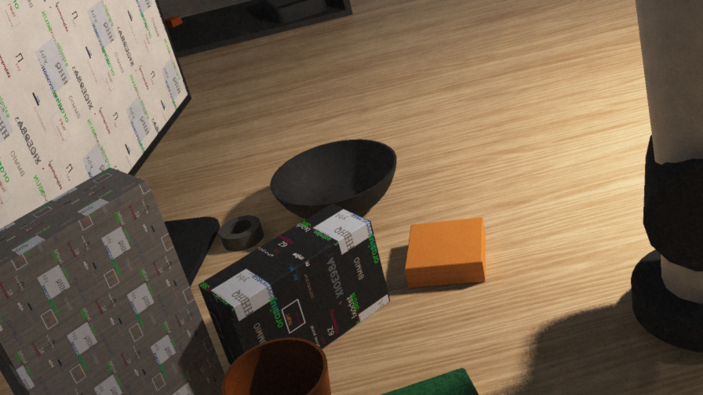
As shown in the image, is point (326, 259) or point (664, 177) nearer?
point (664, 177)

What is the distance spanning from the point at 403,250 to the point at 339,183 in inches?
7.55

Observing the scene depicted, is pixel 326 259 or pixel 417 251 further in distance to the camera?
pixel 417 251

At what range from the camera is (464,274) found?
2.769 feet

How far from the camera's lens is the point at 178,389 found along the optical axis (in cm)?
73.9

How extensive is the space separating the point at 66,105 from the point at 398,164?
445 mm

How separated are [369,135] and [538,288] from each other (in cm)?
46.4

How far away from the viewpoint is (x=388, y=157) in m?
1.041

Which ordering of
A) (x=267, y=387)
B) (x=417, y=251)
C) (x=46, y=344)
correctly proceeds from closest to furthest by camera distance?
1. (x=46, y=344)
2. (x=267, y=387)
3. (x=417, y=251)

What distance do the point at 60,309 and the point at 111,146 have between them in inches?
14.72

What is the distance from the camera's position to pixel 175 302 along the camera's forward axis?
71.5 centimetres

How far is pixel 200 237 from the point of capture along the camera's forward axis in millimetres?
1039

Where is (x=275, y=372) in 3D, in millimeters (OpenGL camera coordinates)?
(-66, -152, -694)

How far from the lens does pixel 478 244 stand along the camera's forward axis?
0.859 metres

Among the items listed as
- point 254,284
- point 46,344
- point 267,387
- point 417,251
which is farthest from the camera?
point 417,251

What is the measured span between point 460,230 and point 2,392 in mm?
527

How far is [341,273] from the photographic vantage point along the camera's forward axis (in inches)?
31.37

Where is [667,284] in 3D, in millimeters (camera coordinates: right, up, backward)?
(283, -78, -719)

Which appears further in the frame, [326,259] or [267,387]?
[326,259]

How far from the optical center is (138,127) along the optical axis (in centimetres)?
104.5

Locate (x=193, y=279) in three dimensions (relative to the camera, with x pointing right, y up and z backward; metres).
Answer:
(-0.191, -0.099, -0.968)

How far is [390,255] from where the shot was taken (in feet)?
3.040

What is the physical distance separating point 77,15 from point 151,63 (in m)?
0.176
